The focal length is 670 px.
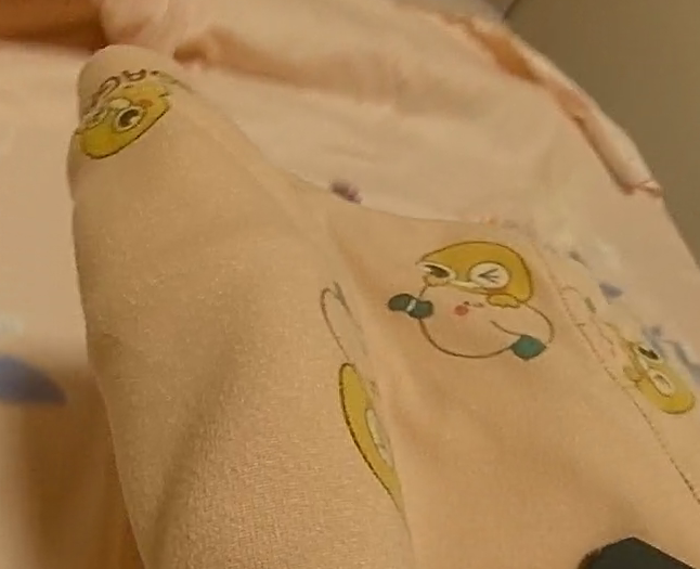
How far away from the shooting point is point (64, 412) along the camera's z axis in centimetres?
24.1

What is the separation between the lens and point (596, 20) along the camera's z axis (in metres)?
1.380

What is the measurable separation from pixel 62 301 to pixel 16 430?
73 mm

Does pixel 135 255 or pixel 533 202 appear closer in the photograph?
pixel 135 255

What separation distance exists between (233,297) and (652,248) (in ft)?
2.391

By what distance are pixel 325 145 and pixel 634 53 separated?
1.087 meters

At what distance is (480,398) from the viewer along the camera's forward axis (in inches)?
6.01

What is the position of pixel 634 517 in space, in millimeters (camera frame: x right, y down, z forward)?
(67, 52, 140)

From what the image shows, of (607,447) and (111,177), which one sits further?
(607,447)

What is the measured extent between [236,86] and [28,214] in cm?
23.5

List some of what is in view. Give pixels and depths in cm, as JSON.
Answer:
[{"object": "peach cartoon-print garment", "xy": [262, 434], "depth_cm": 9.0}]

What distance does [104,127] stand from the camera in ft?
0.432

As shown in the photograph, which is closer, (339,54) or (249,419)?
(249,419)

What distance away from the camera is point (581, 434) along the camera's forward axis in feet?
0.488

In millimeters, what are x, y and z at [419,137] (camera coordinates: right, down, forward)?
(63, -137, 605)

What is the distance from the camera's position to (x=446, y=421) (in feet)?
0.490

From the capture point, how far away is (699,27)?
1.166 meters

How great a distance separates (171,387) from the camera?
98 mm
